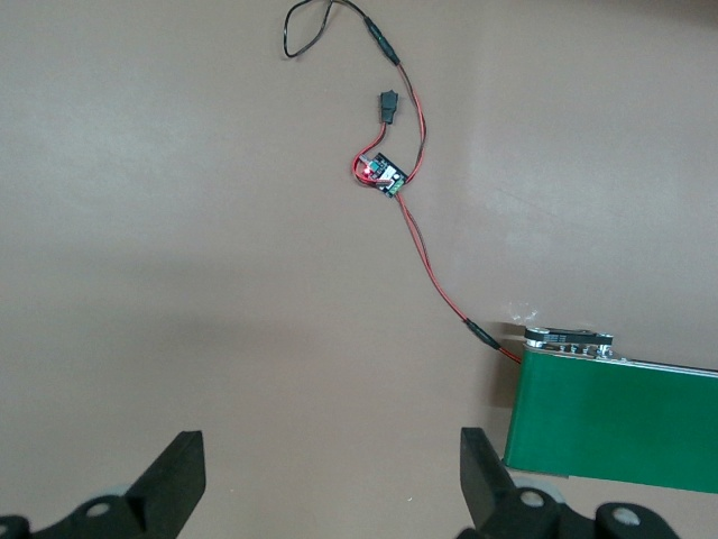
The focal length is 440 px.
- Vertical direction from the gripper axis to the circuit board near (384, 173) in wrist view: up
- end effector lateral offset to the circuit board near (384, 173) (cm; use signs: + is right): +3.7
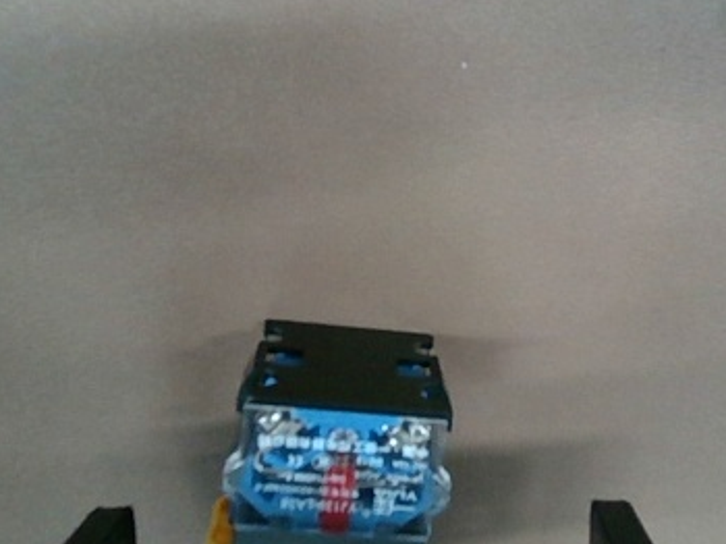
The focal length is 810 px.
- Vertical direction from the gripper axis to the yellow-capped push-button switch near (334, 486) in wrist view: up
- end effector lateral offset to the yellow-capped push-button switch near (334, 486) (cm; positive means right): -0.3
